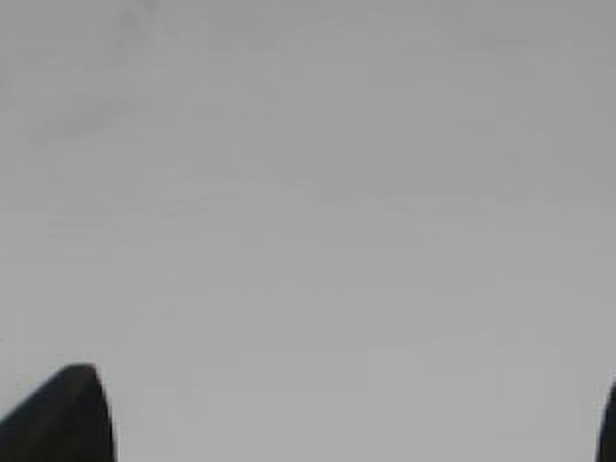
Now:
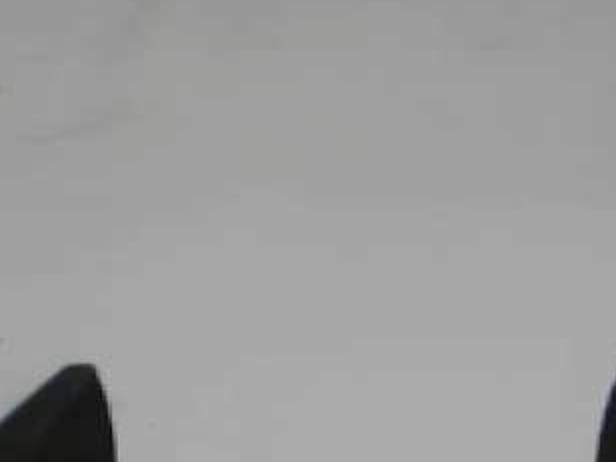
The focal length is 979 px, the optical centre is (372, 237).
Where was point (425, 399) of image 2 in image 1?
[423, 398]
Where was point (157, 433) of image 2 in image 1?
[155, 433]
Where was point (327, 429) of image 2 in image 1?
[325, 429]
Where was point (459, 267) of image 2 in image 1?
[457, 266]
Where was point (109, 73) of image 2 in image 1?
[107, 71]
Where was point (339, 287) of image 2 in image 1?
[337, 286]
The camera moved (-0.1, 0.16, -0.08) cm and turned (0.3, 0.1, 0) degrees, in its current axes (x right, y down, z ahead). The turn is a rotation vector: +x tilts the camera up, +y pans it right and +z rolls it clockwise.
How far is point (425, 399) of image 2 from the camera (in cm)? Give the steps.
Match in image 1: (423, 398)
Lens distortion: small
With the camera's turn undone = (423, 398) rotated by (-0.3, -0.1, 0) degrees = (421, 403)
Parallax in x = 421 − 425 = -4 px, too small to triangulate
Depth by eye ≈ 36.8 cm
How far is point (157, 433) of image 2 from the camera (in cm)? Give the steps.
Match in image 1: (155, 433)
Lens distortion: small
With the camera's turn undone = (155, 433) rotated by (-0.3, -0.1, 0) degrees = (153, 438)
Parallax in y = 438 − 433 = 5 px, too small to triangulate
Depth by eye ≈ 35.9 cm
